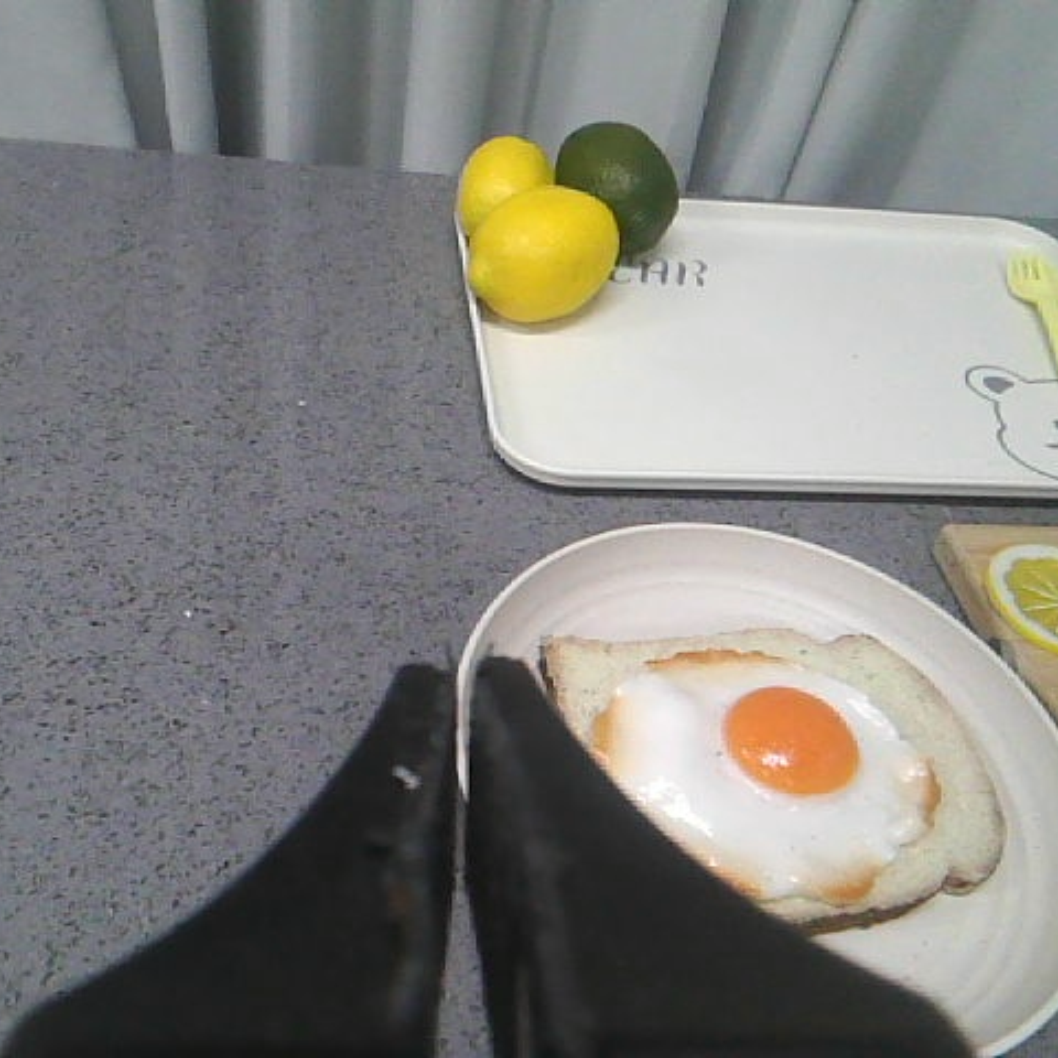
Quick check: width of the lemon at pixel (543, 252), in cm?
Approx. 7.3 centimeters.
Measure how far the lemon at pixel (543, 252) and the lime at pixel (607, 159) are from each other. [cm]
Approx. 9.4 centimeters.
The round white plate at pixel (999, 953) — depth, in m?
Approx. 0.314 meters.
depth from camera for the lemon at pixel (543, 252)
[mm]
Approx. 519 millimeters.
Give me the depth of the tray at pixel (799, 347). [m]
Approx. 0.570 meters.
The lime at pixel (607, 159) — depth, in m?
Approx. 0.579 meters.
